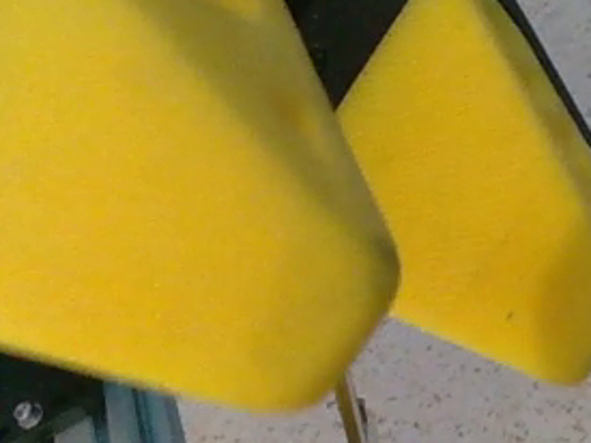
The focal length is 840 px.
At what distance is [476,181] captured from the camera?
11.5 cm

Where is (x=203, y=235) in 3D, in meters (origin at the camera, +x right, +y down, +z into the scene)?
(-0.006, 0.001, 0.057)

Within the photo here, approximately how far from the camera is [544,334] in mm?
107

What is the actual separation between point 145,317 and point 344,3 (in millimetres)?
88

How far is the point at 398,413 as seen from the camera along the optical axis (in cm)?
35.0

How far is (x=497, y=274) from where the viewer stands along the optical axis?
11.2 cm

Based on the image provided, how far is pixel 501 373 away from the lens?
0.340 metres

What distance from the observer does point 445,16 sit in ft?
0.400

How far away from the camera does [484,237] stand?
4.47 inches

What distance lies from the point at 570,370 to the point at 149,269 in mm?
66

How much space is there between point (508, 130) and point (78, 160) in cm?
7.3

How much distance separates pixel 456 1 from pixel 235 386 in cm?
8.0

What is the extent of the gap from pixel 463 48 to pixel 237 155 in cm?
7.3

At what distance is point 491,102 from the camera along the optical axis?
115mm

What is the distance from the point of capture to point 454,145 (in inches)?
4.66

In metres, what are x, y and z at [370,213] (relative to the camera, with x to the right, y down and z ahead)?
(0.005, -0.001, 0.061)

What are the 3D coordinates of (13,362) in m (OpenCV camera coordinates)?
(-0.148, 0.074, 0.457)

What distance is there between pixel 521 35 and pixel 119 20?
92 millimetres
